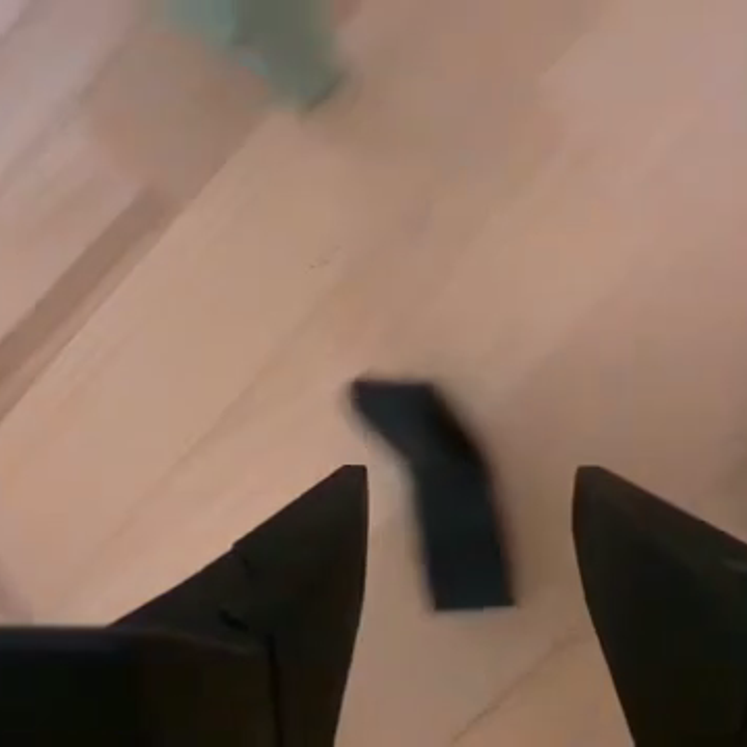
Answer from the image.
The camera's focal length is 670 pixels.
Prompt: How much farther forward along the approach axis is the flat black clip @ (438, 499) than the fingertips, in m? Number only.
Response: 0.041

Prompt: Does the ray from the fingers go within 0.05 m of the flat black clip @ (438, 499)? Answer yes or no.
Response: Yes

